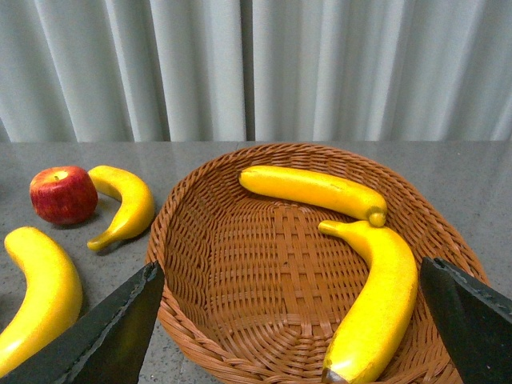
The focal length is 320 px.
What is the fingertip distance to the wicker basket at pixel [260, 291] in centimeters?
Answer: 19.4 centimetres
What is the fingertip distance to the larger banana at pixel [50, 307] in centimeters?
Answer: 21.6 centimetres
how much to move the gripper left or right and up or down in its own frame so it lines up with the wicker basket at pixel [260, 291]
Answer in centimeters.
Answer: left by 0.5 centimetres / down by 14.6 centimetres
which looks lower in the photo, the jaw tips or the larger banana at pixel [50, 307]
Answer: the larger banana at pixel [50, 307]
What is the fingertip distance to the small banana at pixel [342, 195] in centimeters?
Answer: 26.8 centimetres
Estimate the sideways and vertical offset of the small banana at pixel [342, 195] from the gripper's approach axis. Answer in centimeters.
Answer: right by 8.6 centimetres / down by 10.7 centimetres
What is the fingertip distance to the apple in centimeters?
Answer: 34.7 centimetres
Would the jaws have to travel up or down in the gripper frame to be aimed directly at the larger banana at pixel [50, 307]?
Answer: down
